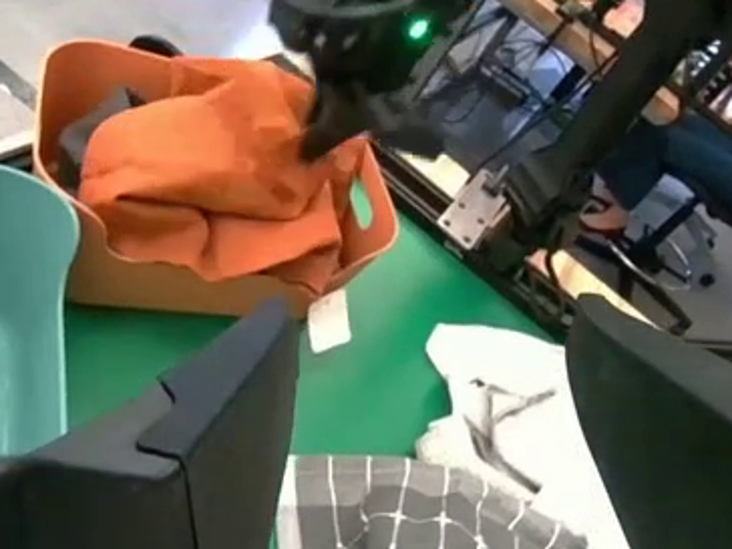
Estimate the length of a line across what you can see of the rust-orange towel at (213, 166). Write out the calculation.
True span: about 20.8 cm
Edges: (88, 142), (349, 193)
Apparent span = sqrt((349 - 88)^2 + (193 - 142)^2) = 266 px
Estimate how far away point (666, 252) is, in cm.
287.8
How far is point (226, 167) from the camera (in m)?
0.466
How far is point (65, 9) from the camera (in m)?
2.121
